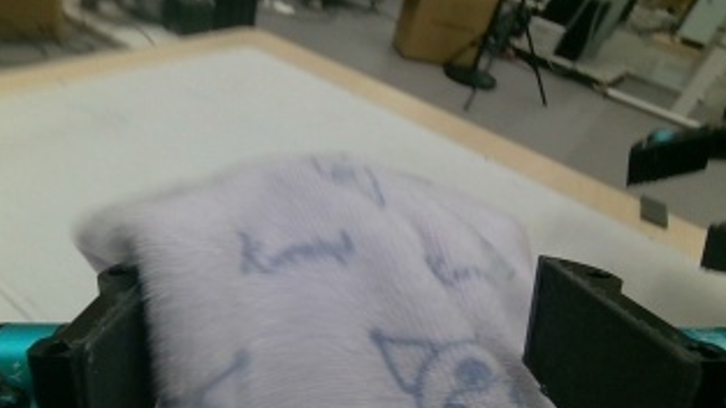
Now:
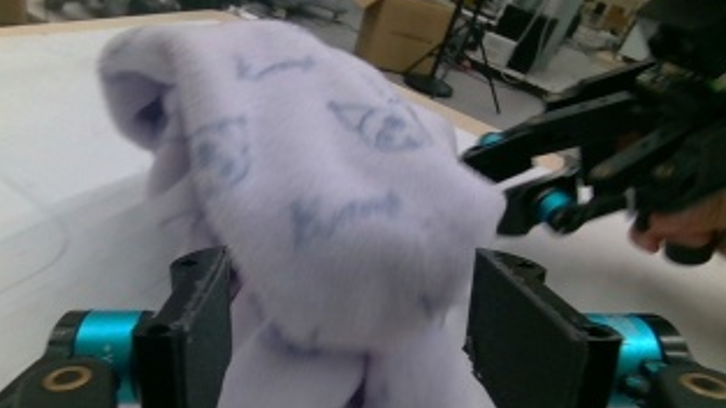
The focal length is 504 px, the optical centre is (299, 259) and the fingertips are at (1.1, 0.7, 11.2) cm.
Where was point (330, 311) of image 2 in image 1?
out of view
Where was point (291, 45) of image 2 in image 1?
[320, 208]
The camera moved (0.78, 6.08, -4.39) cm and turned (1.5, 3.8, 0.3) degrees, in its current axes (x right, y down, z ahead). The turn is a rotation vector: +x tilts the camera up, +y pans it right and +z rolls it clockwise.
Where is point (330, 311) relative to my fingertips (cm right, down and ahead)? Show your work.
Match in image 1: out of view, so can't triangulate
Depth by eye ≈ 12.8 cm
Right of the camera = (x − centre x) × depth ÷ focal length = (330 − 299) × 12.8 ÷ 504 = 0.8 cm
Down from the camera = (y − centre y) × depth ÷ focal length = (311 − 259) × 12.8 ÷ 504 = 1.3 cm
Offset = (right, down, depth) − fingertips = (0.8, 1.3, 12.8) − (1.1, 0.7, 11.2) = (-0.3, 0.6, 1.6) cm
If I closed now, would that point be between the fingertips? maybe
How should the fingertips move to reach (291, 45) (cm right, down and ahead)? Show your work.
Match in image 1: (320, 208)
Lens distortion: small
Without the rotation = (320, 208) rotated by (-1.5, -3.8, -0.3) degrees = (286, 221)
Disparity in y = 221 − 45 = 176 px
Pixels from centre = 221 − 259 = -38 px
Depth = (focal length × move down − pixels from centre × move ahead) ÷ disparity = (504 × 6.08 − (-38) × (-4.39)) ÷ 176 = (3064.32 − 166.82) ÷ 176 = 2897.5 ÷ 176 = 16.5 cm
Right of the camera = (x − centre x) × depth ÷ focal length = (291 − 299) × 16.5 ÷ 504 = -0.3 cm
Down from the camera = (y − centre y) × depth ÷ focal length = (45 − 259) × 16.5 ÷ 504 = -7.0 cm
Offset = (right, down, depth) − fingertips = (-0.3, -7.0, 16.5) − (1.1, 0.7, 11.2) = (-1.4, -7.7, 5.3) cm
If I closed now, would that point be between the fingertips? no
